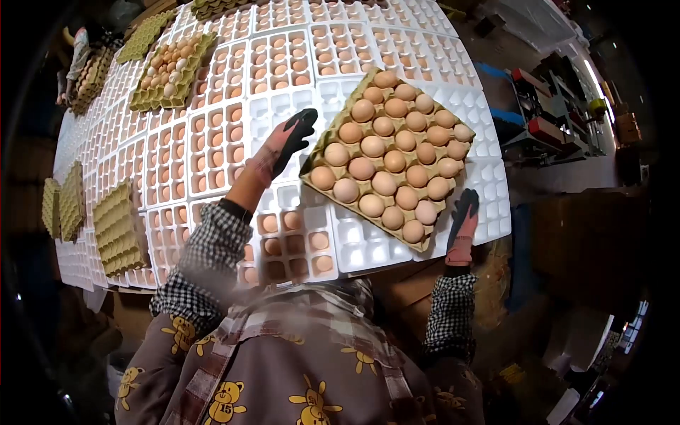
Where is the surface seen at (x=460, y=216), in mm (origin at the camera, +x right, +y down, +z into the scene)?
(231, 8, 353)

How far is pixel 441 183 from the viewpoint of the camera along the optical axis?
1.222 ft

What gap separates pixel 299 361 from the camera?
0.571ft

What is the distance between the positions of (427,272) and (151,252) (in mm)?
1174

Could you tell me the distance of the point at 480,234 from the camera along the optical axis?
0.516 metres

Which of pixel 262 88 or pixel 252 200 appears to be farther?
pixel 262 88

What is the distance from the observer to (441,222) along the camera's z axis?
51.3 centimetres

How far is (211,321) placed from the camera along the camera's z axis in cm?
23.2

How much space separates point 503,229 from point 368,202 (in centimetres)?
47.5

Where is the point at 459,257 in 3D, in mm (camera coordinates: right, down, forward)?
(230, 82, 349)

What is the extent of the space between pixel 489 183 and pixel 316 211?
0.501 metres

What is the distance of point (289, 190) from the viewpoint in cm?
54.1

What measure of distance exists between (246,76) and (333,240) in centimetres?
49.6

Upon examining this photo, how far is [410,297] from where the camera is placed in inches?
40.22

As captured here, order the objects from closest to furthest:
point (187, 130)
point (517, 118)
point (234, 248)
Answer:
point (234, 248), point (187, 130), point (517, 118)

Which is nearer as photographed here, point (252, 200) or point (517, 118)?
point (252, 200)

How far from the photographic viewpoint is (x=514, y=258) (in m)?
1.235

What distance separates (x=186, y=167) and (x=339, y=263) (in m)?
0.471

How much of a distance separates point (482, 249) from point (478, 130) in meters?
1.126

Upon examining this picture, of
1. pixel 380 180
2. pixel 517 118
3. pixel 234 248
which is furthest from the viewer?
pixel 517 118

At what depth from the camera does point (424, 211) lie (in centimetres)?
37.5

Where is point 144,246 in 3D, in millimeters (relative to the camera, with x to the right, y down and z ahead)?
(-554, 99, 442)

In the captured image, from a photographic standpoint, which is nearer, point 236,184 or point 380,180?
point 236,184
